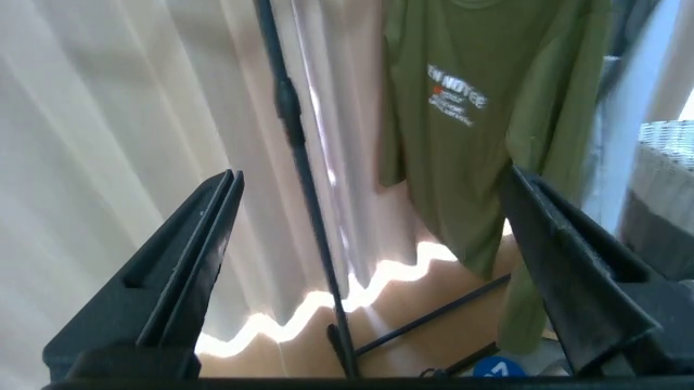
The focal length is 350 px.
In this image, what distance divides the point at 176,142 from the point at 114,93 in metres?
0.141

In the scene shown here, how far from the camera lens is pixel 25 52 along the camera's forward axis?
1.840ft

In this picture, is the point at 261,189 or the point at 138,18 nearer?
the point at 138,18

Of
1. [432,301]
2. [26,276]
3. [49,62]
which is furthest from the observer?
[432,301]

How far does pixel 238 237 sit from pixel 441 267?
701 mm

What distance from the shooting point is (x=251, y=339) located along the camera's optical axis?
1.133 m

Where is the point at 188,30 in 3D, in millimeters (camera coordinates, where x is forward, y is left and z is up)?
(632, 286, 294)

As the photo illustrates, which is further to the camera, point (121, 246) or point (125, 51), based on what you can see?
point (121, 246)

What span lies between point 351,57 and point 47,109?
1.907 ft

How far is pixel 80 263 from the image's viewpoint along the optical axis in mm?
802

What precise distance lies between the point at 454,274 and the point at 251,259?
67.5cm

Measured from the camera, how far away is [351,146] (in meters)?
0.872

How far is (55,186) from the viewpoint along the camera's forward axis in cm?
69.2

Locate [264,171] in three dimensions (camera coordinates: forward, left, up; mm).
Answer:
(856, 200, 53)

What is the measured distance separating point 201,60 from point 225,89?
69 mm

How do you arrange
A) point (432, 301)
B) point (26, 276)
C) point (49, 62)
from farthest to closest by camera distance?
point (432, 301)
point (26, 276)
point (49, 62)

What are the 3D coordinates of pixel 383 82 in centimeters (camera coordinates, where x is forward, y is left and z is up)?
(80.0, -8.4, 25.1)

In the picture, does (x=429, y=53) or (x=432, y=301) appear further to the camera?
(x=432, y=301)

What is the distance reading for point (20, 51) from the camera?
0.558m

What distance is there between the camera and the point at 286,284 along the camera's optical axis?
109.8 cm

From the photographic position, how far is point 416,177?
0.759 meters

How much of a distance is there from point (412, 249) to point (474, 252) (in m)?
0.442

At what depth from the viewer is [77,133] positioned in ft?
2.152
